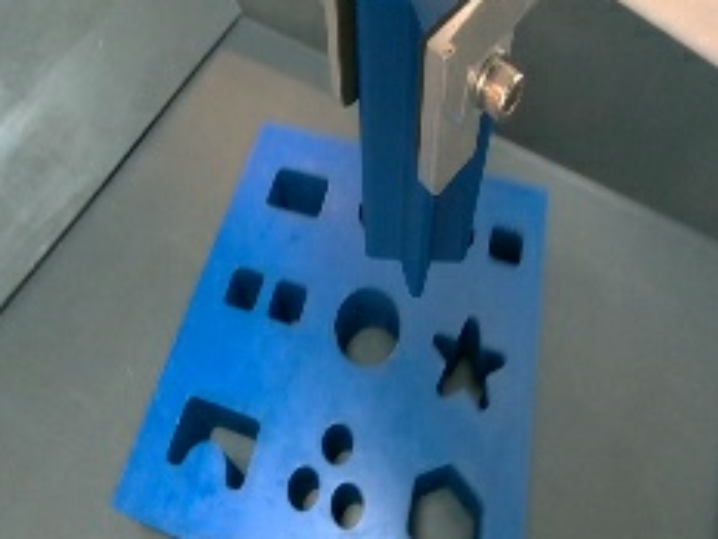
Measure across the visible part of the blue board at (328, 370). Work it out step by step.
Physical size ≈ 22.5 cm
Endpoints: (181, 334), (530, 420)
Apparent size = √((530 − 181)² + (420 − 334)²) = 359 px
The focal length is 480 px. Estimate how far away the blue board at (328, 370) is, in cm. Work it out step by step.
Distance from the camera = focal length × physical size / apparent size = 480 × 22.5 / 359 = 30.1 cm
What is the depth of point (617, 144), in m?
0.386
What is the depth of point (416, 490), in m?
0.292
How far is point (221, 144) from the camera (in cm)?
45.5
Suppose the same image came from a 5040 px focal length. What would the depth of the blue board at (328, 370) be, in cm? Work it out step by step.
Distance from the camera = focal length × physical size / apparent size = 5040 × 22.5 / 359 = 315.9 cm
